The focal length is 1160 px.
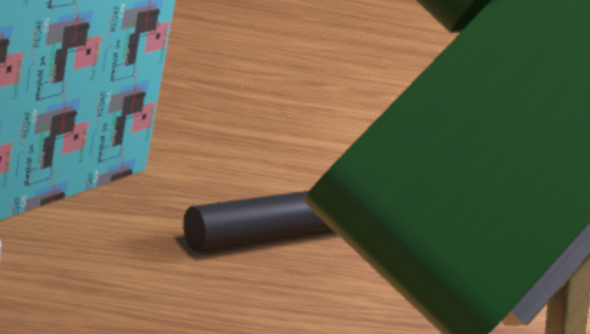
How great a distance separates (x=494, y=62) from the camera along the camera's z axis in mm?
267

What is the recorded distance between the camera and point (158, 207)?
2.207 feet

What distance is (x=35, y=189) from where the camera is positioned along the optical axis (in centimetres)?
63.8

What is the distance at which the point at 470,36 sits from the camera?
268 millimetres

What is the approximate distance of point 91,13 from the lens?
60.9 cm

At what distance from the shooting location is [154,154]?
72.7cm

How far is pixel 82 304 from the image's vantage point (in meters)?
0.578

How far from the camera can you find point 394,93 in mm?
891

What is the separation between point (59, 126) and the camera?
630 mm
